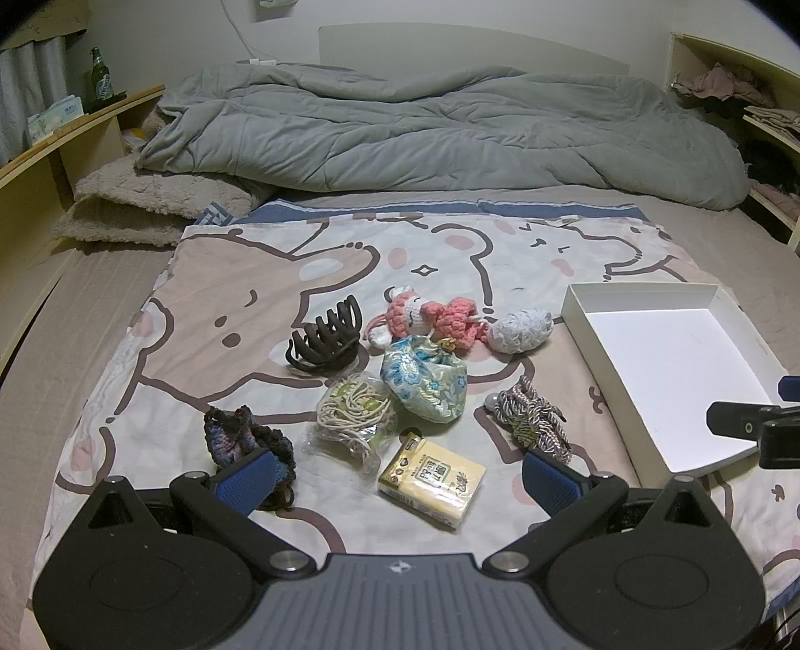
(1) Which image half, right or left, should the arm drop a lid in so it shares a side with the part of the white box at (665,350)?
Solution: right
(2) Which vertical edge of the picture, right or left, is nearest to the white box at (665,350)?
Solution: right
